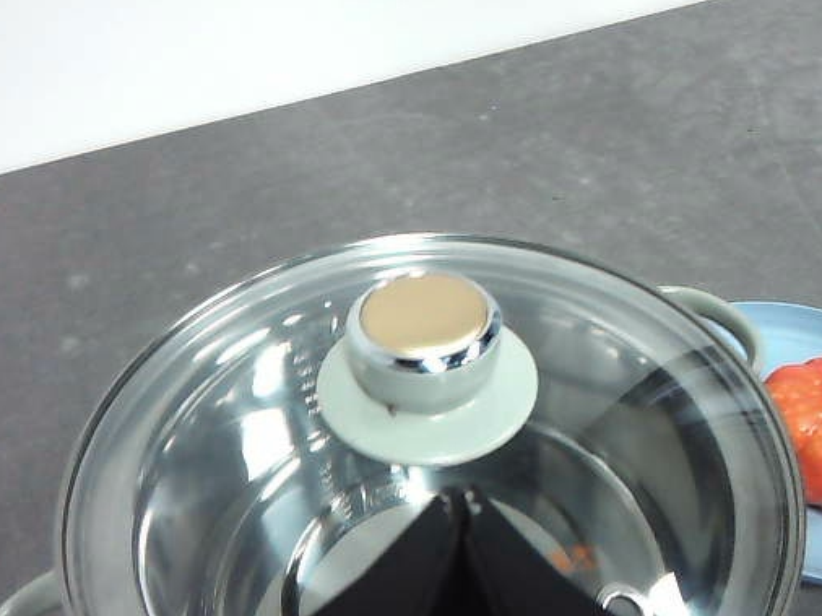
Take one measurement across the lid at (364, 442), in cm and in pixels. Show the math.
True size ≈ 23.9 cm
Edge pixels: (82, 442), (785, 442)
Size in the image = 785 - 82 = 703 px
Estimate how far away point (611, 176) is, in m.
0.647
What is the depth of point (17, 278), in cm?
55.0
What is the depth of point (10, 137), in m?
0.628
